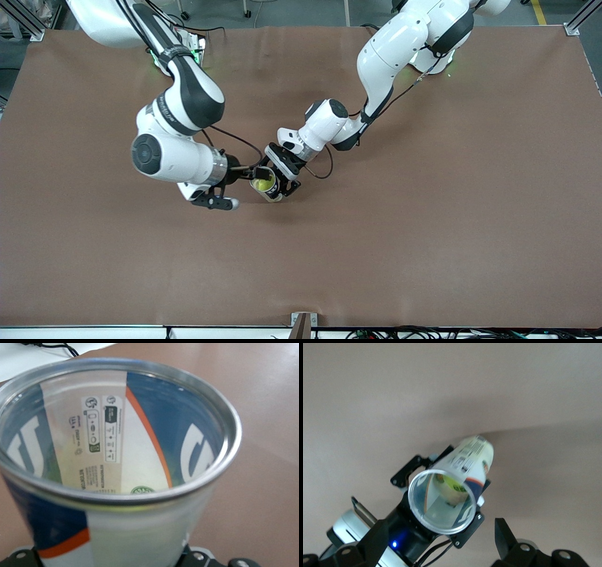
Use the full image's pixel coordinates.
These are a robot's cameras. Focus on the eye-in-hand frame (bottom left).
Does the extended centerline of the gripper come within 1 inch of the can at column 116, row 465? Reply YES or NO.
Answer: NO
